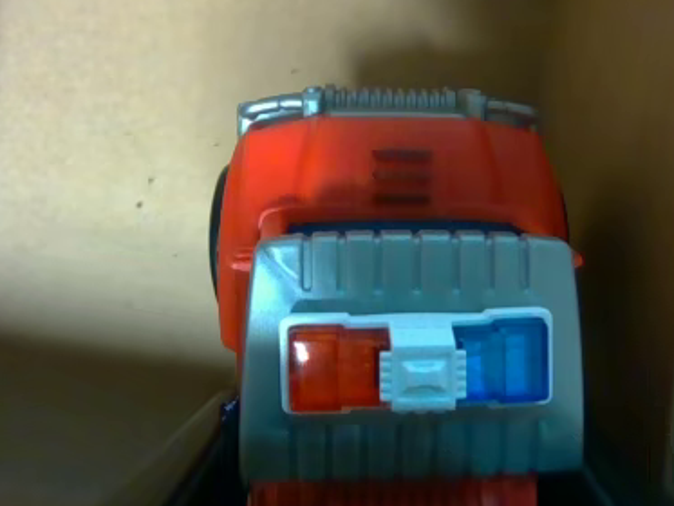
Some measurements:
Give me the range from the camera to the point at (391,85). [mm] Roughly is fine.
Approximately 166 mm
For the log: distance between the point at (177,33) and the point at (599,445) (mm)? Roughly is fine.
Approximately 152 mm
What depth would a depth sensor at the camera report for the point at (599,445) (mm)? Roughly is fine.
Approximately 73 mm
